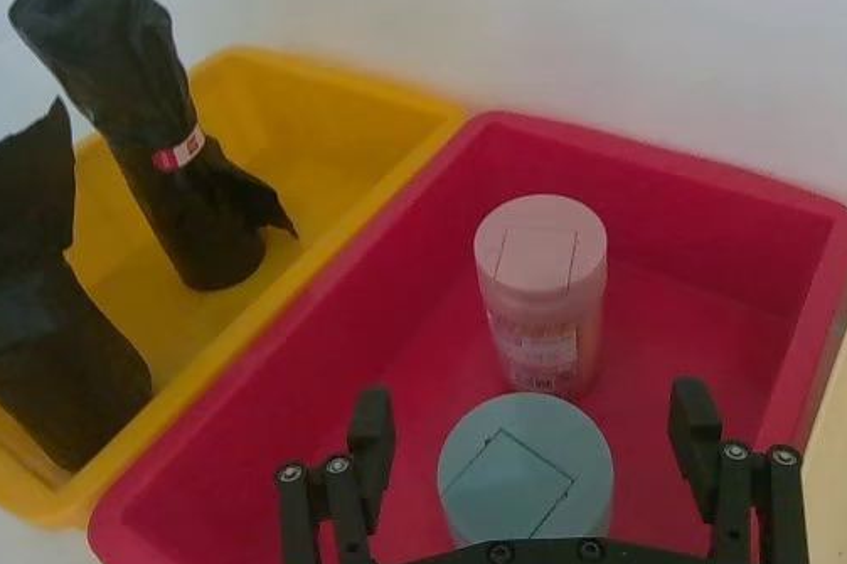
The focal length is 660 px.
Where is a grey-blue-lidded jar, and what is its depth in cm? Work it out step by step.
Location: (522, 480)
Endpoints: (439, 473), (612, 461)
Size in pixels = √((612 - 439)² + (473 - 461)²) = 173 px
True size ≈ 4.9 cm
Depth = focal length × true size / size in pixels = 660 × 4.9 / 173 = 18.7 cm
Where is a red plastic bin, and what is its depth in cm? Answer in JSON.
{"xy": [704, 340], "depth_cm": 30.4}
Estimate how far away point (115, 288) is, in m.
0.35
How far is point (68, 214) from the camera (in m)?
0.21
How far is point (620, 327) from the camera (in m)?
0.31
